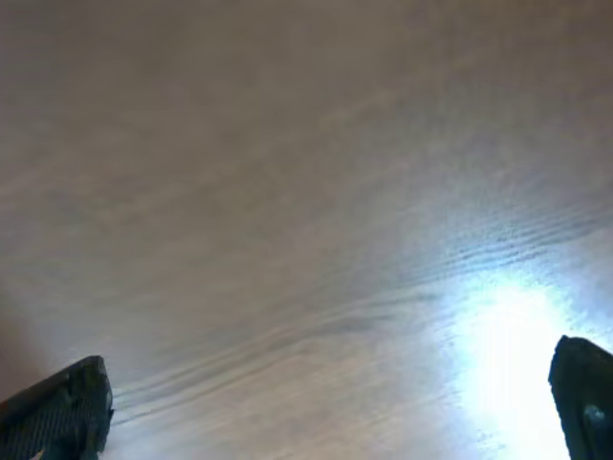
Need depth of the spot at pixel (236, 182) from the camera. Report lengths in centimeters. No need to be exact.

26 cm.

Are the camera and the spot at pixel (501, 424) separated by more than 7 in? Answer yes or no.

Yes.

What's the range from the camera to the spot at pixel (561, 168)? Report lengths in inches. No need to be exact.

10 in.

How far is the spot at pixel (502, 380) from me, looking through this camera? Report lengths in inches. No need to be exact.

12 in.

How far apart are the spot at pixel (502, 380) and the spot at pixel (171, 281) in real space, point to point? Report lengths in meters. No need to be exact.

0.24 m.

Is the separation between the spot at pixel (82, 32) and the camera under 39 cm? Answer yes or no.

Yes.

